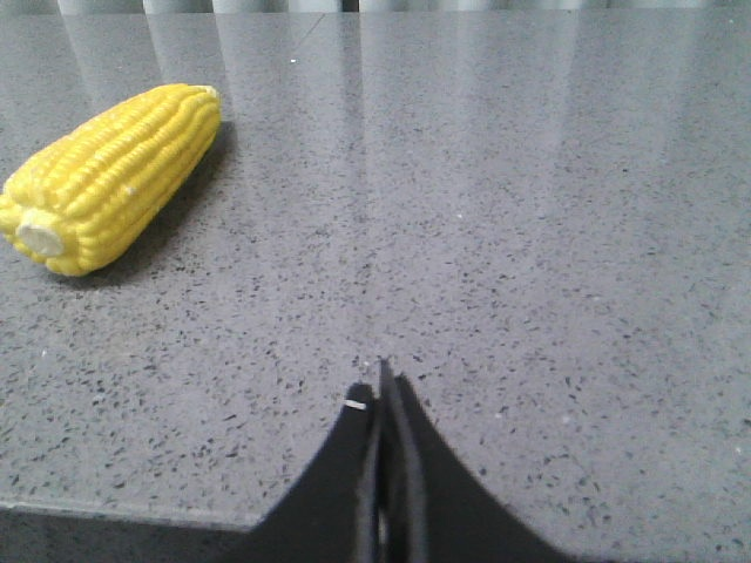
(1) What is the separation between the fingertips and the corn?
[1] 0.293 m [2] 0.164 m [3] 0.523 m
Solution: [2] 0.164 m
